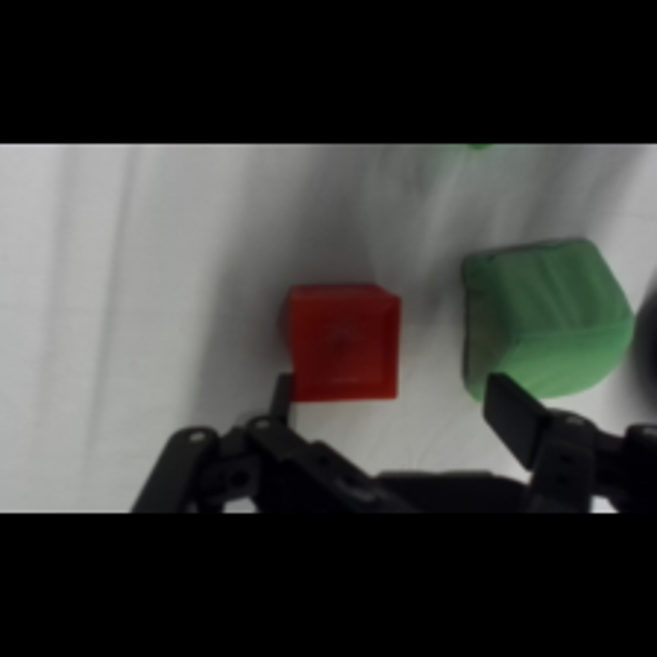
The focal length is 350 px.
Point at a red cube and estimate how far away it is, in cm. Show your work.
Location: (344, 338)
Opposite edges: (291, 343), (397, 343)
Span in pixels = 397 − 291 = 106 px
True span ≈ 5.3 cm
Distance from the camera = focal length × true span ÷ span in pixels = 350 × 5.3 ÷ 106 = 17.5 cm
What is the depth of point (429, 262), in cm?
22.3
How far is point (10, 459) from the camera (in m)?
0.23
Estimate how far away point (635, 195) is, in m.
0.22
